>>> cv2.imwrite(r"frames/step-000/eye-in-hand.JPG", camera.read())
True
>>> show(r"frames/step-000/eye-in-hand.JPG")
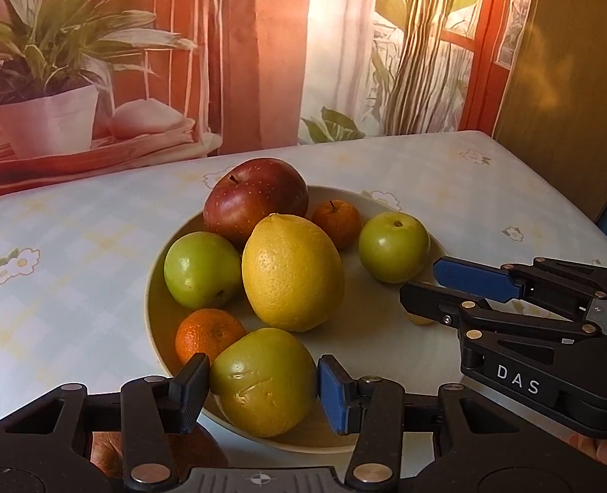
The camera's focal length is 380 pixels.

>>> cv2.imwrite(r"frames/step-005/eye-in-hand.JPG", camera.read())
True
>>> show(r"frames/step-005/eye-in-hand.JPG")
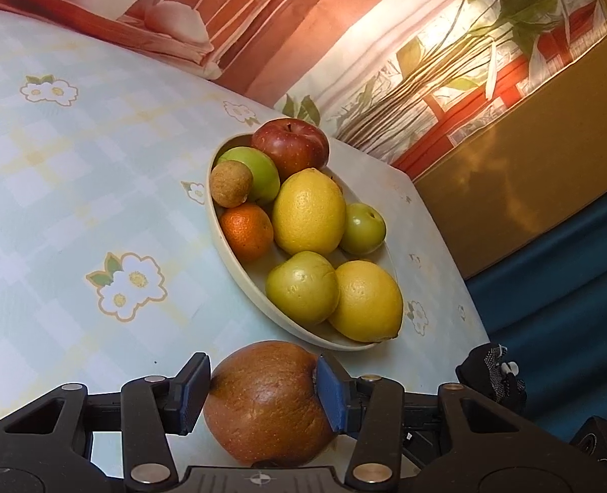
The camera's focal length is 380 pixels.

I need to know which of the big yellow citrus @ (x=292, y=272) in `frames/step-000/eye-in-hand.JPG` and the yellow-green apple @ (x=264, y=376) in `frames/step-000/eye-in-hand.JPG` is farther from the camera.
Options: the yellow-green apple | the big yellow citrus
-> the big yellow citrus
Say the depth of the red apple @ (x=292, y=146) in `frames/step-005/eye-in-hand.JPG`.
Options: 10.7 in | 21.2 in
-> 10.7 in
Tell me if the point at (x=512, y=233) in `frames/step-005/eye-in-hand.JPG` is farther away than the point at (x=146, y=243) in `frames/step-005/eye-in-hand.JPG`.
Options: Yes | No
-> Yes
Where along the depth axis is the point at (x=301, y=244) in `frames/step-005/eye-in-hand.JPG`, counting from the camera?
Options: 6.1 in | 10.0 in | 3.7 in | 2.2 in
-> 10.0 in
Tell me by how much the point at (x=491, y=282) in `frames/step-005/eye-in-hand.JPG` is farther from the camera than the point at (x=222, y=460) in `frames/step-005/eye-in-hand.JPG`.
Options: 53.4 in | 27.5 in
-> 27.5 in
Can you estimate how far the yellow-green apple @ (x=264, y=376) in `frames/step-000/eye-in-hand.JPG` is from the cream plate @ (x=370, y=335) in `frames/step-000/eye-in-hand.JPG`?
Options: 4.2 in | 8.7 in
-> 4.2 in
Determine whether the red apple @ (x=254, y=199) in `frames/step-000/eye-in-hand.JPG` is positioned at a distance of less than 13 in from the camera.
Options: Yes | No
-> Yes
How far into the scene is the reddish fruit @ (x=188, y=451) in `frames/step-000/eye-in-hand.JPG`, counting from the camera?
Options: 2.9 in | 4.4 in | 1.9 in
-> 4.4 in
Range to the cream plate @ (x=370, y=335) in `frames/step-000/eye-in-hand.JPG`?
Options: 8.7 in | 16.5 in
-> 8.7 in
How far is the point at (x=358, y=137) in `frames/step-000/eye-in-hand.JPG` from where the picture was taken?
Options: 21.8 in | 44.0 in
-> 21.8 in
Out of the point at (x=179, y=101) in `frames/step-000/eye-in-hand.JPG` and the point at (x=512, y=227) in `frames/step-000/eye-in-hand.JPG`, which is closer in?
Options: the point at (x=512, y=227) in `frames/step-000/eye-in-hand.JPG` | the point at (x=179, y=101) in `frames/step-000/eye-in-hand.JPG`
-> the point at (x=512, y=227) in `frames/step-000/eye-in-hand.JPG`
